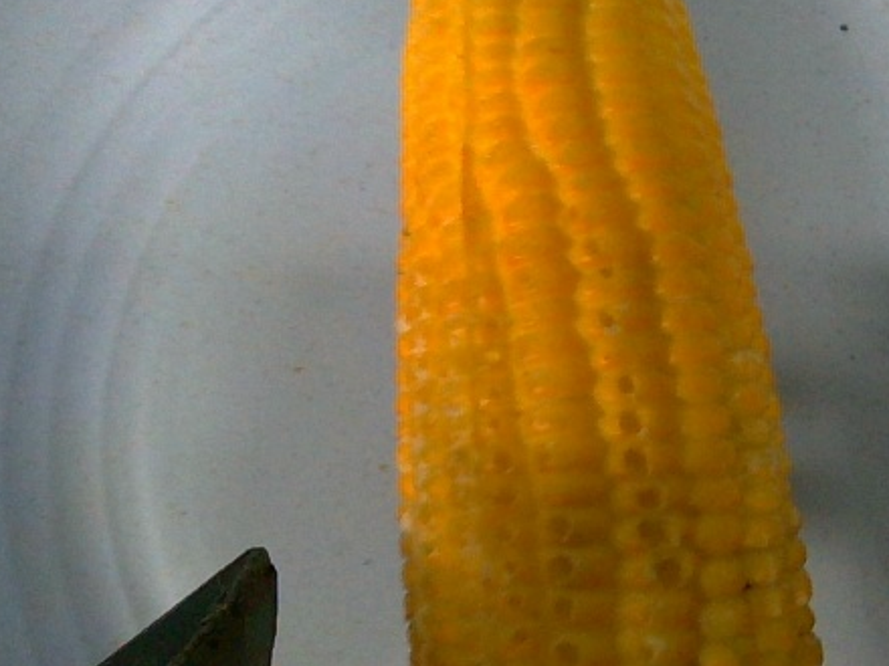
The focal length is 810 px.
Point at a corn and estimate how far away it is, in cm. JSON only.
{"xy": [590, 396], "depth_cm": 8.0}
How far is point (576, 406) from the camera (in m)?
0.079
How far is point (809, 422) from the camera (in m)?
0.123
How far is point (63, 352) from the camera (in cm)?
13.0
